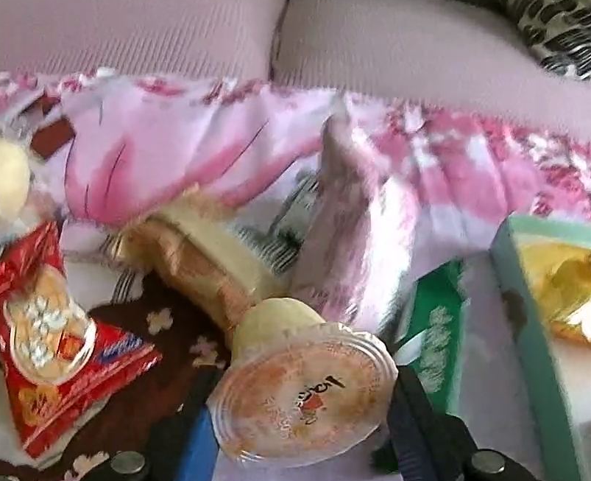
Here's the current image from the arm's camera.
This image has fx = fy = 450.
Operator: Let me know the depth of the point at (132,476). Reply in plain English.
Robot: The depth is 0.069 m.
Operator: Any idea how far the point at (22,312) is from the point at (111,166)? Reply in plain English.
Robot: About 0.148 m apart.
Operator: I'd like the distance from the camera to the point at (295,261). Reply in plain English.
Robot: About 0.195 m.
